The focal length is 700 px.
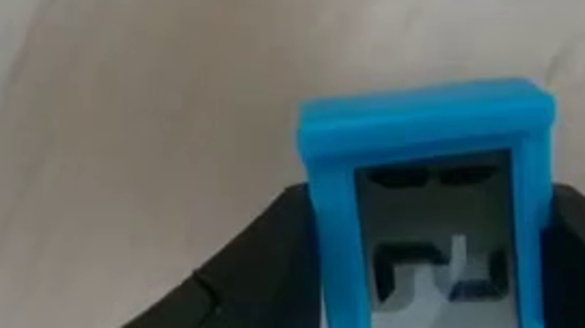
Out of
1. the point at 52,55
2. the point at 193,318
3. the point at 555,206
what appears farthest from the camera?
the point at 52,55

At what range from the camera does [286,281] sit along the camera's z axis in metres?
0.076

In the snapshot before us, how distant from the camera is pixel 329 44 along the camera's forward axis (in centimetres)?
11.9

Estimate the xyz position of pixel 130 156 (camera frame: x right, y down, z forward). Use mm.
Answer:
(-27, -2, 123)

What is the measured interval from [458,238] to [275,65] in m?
0.045

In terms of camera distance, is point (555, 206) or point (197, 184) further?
point (197, 184)

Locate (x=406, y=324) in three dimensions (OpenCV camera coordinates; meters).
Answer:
(0.016, 0.022, 0.098)

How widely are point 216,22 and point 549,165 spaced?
0.059 metres

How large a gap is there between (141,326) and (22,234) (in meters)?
0.066

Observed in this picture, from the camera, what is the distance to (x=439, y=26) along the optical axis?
120 mm

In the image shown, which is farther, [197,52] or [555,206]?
[197,52]

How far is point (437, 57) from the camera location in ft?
0.397

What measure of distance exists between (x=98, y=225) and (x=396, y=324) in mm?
56

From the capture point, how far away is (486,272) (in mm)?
95

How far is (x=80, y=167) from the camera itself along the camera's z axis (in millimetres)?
123

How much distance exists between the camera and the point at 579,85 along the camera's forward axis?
124 mm

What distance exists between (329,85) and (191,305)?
6.0cm

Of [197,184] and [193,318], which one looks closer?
[193,318]

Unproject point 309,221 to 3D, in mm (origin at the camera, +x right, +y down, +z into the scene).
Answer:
(3, 7, 94)

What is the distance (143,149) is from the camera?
12.3 cm

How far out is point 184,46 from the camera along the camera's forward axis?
0.388ft

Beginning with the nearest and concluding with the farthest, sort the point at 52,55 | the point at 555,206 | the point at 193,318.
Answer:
the point at 193,318
the point at 555,206
the point at 52,55

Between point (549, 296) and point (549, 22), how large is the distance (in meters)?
0.053
